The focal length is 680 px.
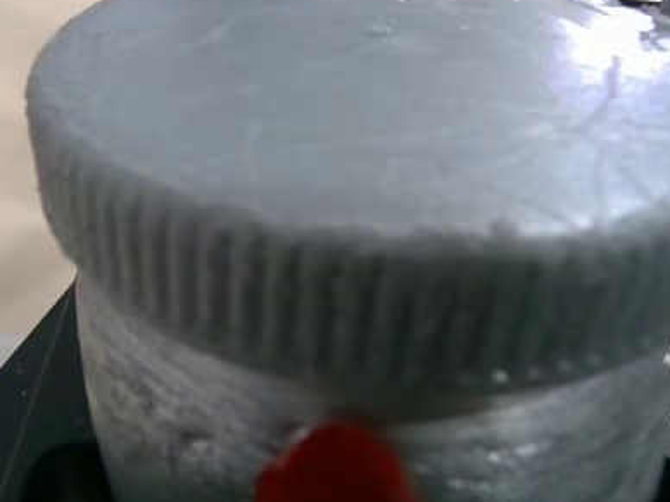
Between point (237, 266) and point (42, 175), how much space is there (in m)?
0.021

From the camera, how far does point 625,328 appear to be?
0.186ft

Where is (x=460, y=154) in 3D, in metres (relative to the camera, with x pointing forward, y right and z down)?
(0.056, 0.010, -0.008)

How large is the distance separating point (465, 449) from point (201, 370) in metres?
0.024

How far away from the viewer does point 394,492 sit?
0.062 metres

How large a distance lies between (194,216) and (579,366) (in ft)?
0.109

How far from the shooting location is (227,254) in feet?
0.168

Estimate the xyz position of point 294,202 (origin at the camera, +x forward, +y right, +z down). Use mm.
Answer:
(50, -3, -4)

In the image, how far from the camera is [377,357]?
2.17 inches

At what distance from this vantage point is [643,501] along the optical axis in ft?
0.229

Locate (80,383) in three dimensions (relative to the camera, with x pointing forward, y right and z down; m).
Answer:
(0.065, -0.025, 0.013)

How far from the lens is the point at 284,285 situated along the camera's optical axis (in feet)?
0.170

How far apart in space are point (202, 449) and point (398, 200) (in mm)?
28

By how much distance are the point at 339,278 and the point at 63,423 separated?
0.030m

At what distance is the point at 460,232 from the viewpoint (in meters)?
0.050

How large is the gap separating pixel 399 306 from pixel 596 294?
0.015 meters

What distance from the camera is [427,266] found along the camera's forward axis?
5.0 cm

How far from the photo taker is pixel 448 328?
54 mm
